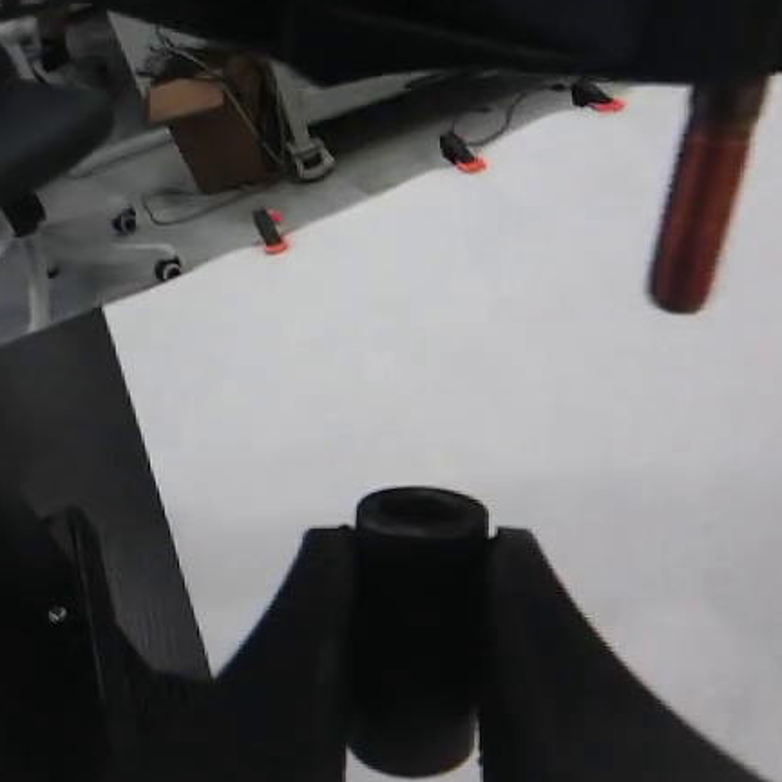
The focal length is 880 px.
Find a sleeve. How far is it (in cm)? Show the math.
Pixel: (419, 641)
Endpoints: (413, 777), (424, 488)
Apparent size = sqrt((424 - 413)**2 + (777 - 488)**2) = 289 px
Actual size ~ 3.4 cm
Depth = focal length * actual size / apparent size = 880 * 3.4 / 289 = 10.4 cm
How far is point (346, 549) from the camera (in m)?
0.106
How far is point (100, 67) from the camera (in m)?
3.082
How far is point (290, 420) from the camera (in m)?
0.490
